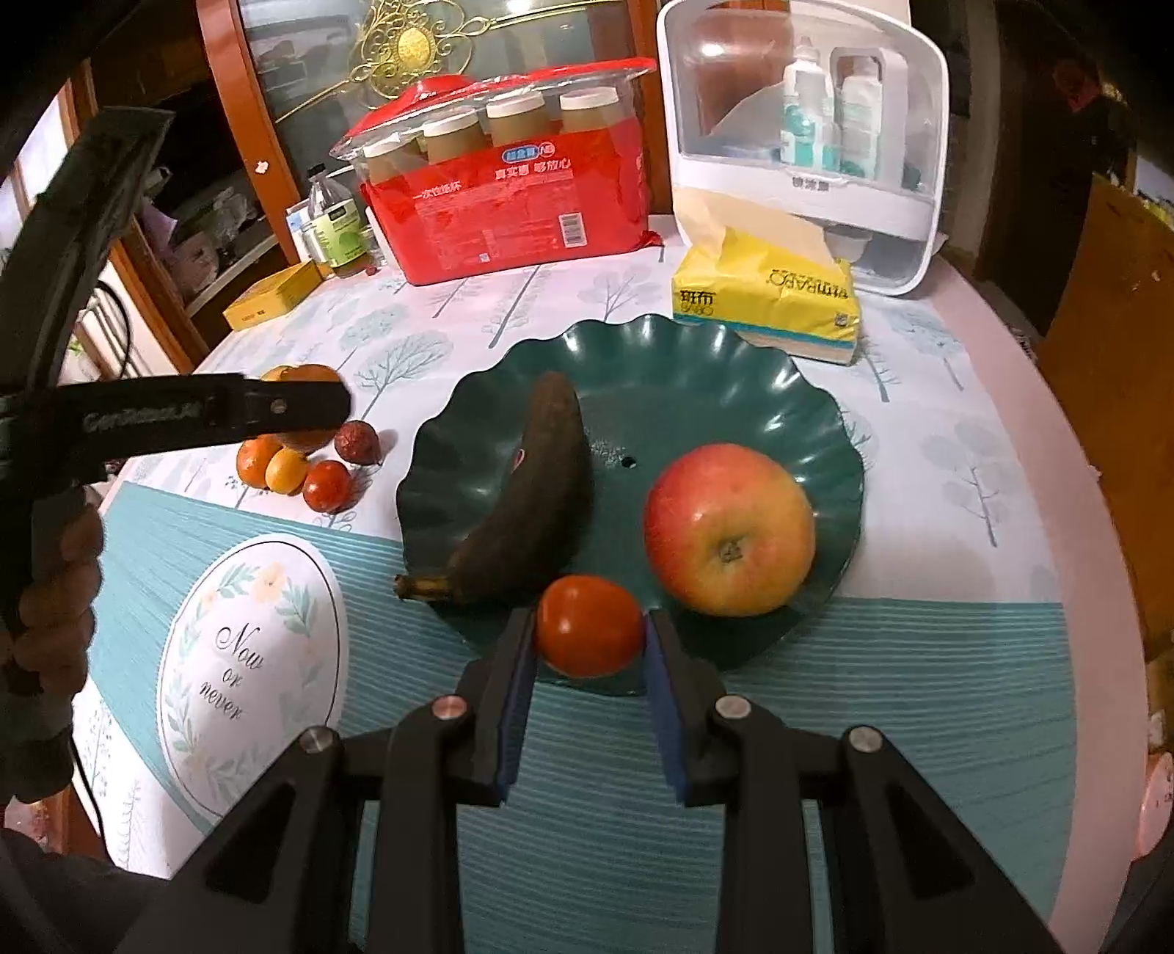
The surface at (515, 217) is 63 millimetres above the work surface.
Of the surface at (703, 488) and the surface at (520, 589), the surface at (520, 589) is lower.
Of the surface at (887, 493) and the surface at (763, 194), the surface at (887, 493) is lower.
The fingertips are 65 millimetres off the work surface.
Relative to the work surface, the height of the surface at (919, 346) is 0 millimetres.
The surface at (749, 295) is 43 millimetres above the work surface.
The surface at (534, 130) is 152 millimetres above the work surface.
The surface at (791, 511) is 59 millimetres above the work surface.
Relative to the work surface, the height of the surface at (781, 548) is 53 millimetres.
